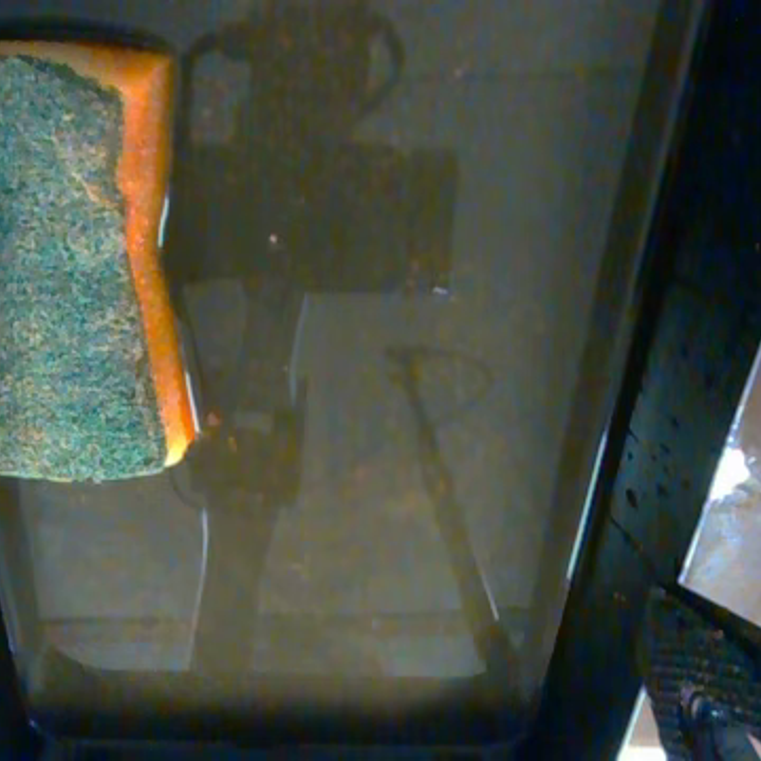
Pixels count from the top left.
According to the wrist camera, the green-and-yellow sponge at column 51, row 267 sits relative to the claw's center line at 3 centimeters up.
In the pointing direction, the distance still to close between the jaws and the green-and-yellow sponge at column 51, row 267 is 6 centimeters.
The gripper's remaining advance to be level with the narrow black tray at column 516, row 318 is 9 centimeters.
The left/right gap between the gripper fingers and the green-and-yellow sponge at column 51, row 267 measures 5 centimeters left.
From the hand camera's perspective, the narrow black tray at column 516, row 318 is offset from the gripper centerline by 1 centimeter up.
